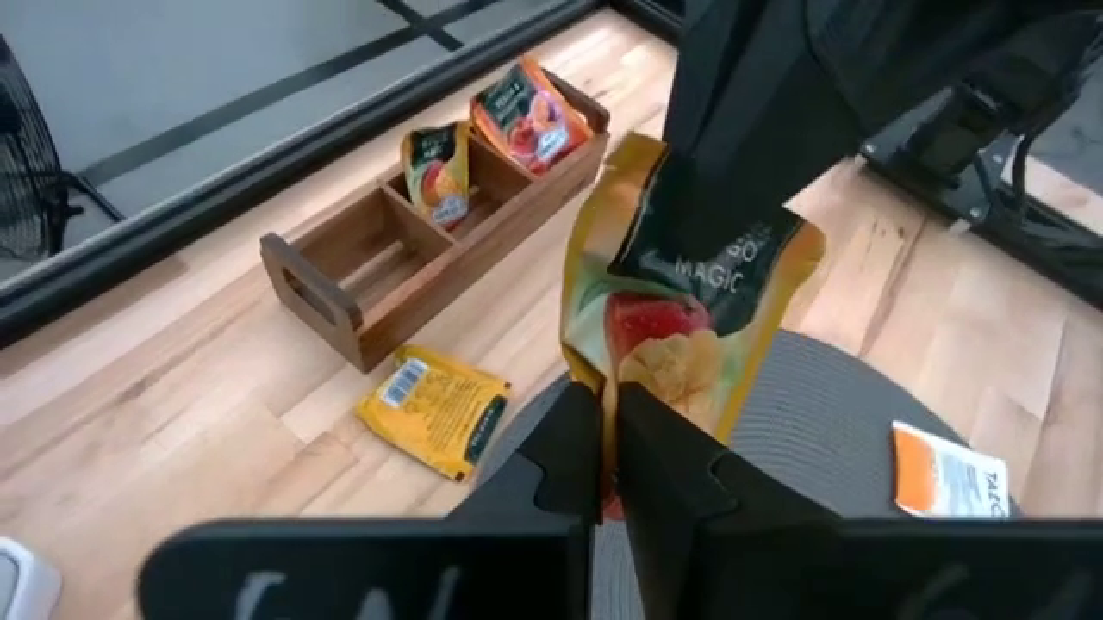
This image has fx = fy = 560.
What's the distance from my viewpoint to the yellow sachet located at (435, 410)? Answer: 0.319 metres
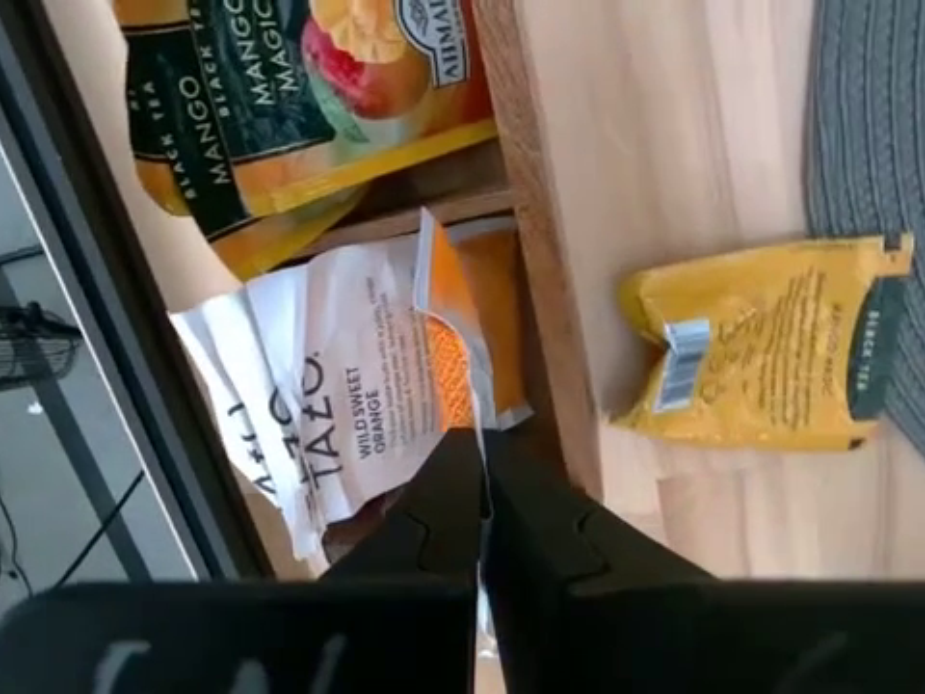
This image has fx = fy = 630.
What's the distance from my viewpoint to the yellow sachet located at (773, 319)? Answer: 0.168 metres
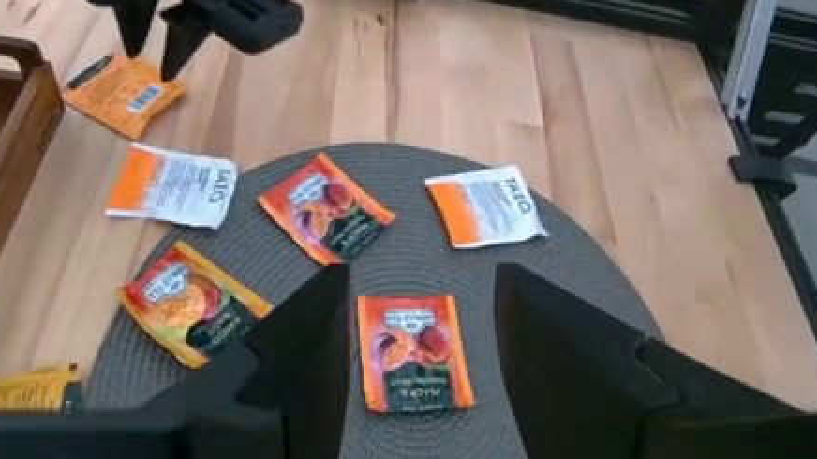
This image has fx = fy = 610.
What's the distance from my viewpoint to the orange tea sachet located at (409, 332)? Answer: 0.387 metres
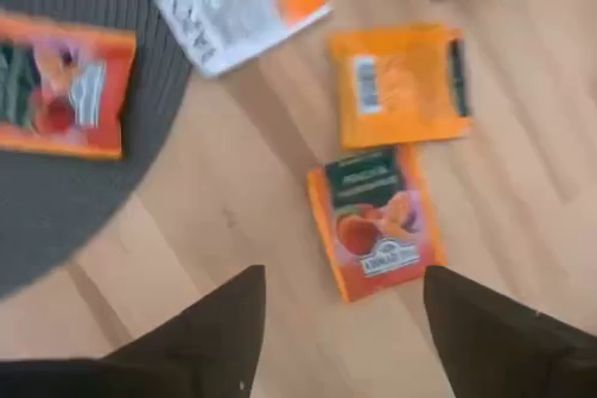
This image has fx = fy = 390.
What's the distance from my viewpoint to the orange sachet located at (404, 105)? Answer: 0.211 metres
